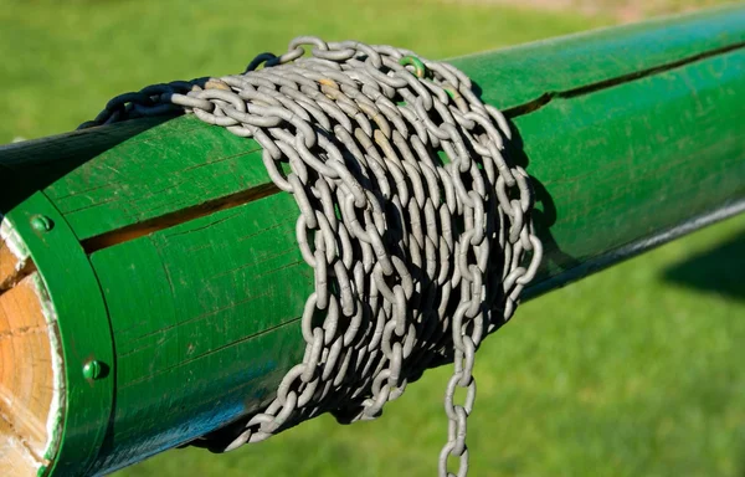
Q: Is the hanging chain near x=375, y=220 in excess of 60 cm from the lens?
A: Yes
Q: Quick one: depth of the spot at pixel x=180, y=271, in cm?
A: Somewhere near 81.0 cm.
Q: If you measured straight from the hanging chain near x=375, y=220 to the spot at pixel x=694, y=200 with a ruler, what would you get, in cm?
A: About 34.4 cm.
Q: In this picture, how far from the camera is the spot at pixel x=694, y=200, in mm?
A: Estimated at 1127 mm.
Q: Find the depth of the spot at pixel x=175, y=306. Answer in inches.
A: I'd say 31.7 in.
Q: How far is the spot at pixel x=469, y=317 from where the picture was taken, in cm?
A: About 92.6 cm from the camera.
